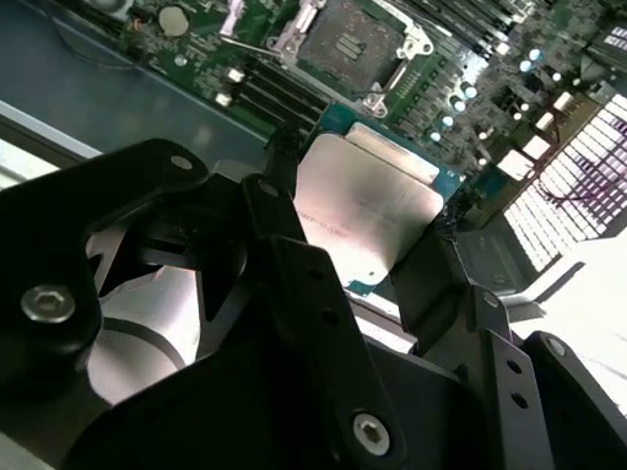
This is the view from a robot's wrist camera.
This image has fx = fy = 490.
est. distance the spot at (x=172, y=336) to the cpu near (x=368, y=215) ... 12.1 inches
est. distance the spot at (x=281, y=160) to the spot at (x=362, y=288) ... 2.0 inches
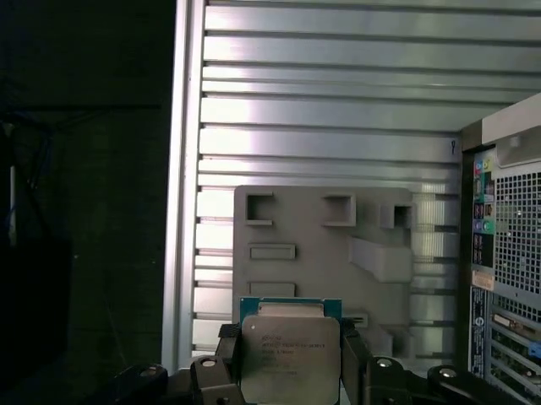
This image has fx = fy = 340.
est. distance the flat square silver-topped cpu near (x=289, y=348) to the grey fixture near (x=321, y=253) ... 10.7 inches
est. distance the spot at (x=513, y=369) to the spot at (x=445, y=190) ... 8.2 inches
